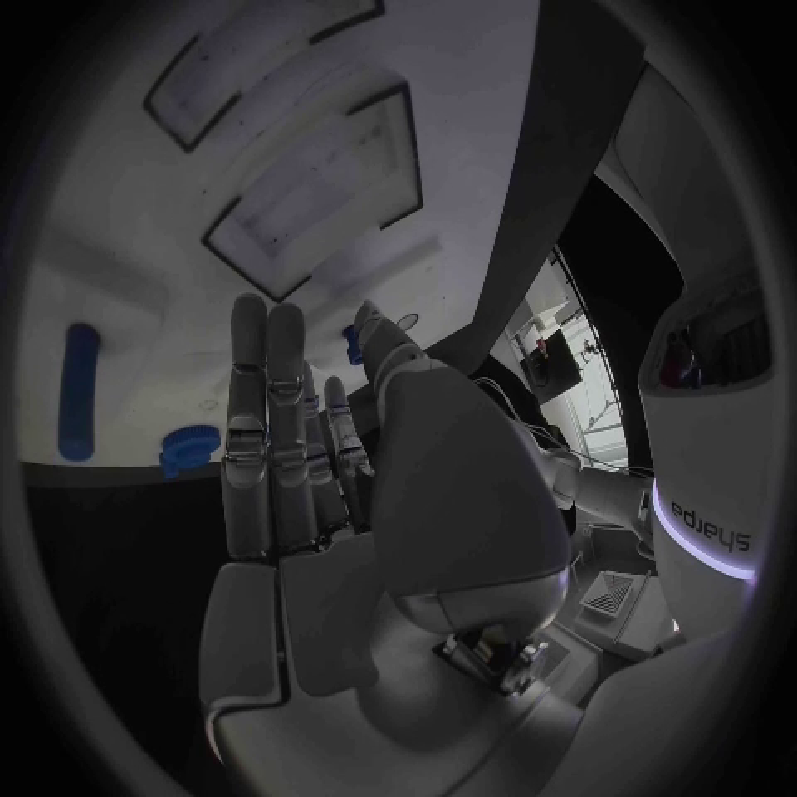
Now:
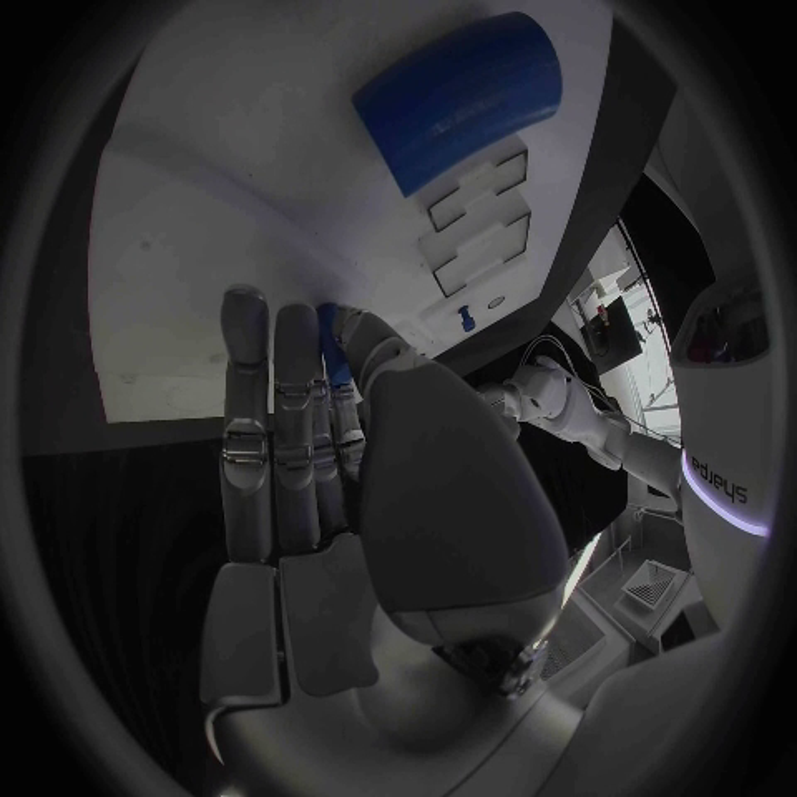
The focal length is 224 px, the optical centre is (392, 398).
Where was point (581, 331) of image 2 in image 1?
[521, 364]
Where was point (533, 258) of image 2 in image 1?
[458, 256]
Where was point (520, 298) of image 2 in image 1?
[448, 322]
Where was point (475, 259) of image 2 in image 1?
[319, 225]
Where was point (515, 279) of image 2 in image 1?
[433, 291]
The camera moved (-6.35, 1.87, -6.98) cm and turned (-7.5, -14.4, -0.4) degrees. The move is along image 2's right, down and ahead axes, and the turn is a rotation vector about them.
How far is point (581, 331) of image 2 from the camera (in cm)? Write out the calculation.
Same point in image 1: (521, 364)
Lens distortion: too large to triangulate
Estimated depth ≈ 129.2 cm
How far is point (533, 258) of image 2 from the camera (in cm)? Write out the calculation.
Same point in image 1: (458, 256)
Lens distortion: too large to triangulate
Estimated depth ≈ 17.9 cm
